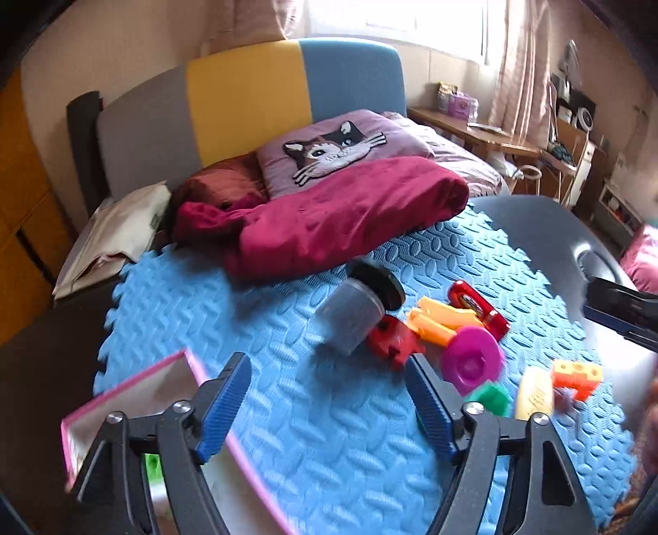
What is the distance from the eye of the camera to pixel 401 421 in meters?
0.165

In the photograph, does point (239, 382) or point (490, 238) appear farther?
point (490, 238)

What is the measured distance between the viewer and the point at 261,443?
15.7 cm

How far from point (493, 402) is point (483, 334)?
5.4cm

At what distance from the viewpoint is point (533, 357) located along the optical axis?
0.607ft

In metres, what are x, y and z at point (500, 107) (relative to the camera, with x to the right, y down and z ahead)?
(1.032, -1.070, 0.934)

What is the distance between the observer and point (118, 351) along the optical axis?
0.205m

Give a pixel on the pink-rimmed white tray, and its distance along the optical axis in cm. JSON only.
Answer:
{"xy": [165, 383], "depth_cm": 17.1}

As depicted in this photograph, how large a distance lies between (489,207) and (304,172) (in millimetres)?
419

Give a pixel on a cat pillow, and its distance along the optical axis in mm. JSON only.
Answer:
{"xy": [337, 148], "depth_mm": 570}

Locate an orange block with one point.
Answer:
(576,377)

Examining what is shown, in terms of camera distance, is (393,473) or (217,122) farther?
(217,122)

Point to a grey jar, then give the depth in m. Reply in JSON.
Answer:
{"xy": [354, 317], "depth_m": 0.183}

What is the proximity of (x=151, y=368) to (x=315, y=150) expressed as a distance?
60.8 centimetres

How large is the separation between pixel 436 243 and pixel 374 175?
0.126 m

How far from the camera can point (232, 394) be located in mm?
90

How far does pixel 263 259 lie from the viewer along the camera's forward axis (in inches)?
9.14

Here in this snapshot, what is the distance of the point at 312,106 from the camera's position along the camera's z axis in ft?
2.187

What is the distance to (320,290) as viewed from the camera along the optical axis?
251mm

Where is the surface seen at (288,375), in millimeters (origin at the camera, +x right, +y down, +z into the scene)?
(-31, 71, 195)

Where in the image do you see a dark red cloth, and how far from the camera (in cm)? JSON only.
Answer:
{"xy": [341, 218], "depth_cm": 26.9}

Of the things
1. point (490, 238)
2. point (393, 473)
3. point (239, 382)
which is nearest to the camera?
point (239, 382)
